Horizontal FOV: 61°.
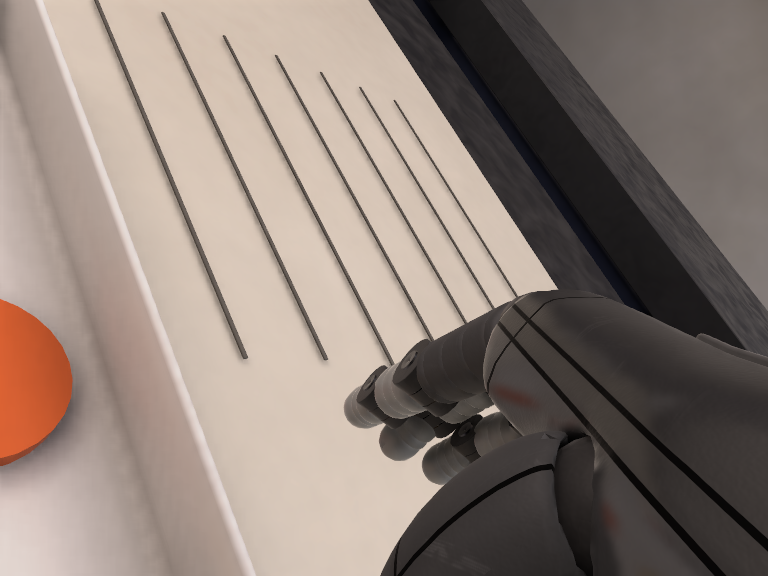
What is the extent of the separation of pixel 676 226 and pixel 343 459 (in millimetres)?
951

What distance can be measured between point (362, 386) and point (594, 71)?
2.22 metres

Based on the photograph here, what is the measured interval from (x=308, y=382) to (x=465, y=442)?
19.1 cm

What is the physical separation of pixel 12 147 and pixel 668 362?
12.67 inches

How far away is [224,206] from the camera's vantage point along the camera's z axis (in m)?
0.40

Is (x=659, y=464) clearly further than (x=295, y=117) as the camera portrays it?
No

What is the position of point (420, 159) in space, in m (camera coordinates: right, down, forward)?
(0.036, -0.128, 0.651)

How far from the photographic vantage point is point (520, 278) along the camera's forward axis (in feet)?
2.09

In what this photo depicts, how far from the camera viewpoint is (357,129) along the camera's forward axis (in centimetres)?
59.4

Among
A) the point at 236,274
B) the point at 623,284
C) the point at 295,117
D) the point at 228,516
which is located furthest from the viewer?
the point at 623,284

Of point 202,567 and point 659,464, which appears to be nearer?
point 659,464

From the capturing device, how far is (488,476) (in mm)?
78

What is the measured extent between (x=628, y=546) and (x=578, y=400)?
0.076ft

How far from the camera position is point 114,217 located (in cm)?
26.4

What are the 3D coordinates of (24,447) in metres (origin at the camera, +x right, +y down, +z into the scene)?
(-0.123, 0.054, 0.224)

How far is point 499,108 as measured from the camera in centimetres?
118.0

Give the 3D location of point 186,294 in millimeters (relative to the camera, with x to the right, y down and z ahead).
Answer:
(-101, 3, 334)

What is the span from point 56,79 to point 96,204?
71 mm

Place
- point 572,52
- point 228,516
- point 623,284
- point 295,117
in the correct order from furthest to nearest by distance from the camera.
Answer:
point 572,52 → point 623,284 → point 295,117 → point 228,516

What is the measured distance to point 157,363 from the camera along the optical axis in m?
0.24

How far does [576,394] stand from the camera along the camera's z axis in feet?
0.27

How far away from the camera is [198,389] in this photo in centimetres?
30.3

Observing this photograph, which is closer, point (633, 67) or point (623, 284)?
point (623, 284)
